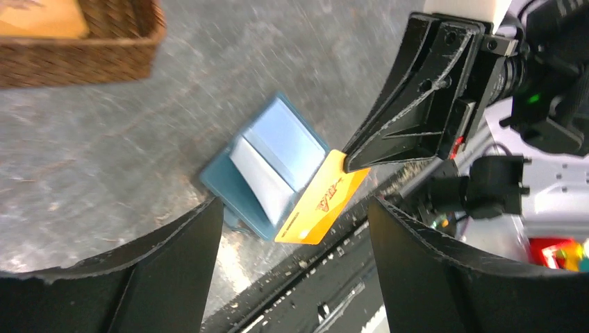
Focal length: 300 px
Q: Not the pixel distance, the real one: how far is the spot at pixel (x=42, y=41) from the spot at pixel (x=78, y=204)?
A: About 13.0 centimetres
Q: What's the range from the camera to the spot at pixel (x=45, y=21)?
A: About 23.9 centimetres
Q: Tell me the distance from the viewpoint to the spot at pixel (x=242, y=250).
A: About 32.9 centimetres
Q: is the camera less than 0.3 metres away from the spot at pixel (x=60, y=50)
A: Yes
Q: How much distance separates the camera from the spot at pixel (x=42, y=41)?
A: About 19.4 centimetres
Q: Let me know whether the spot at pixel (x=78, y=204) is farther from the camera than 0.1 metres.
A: Yes
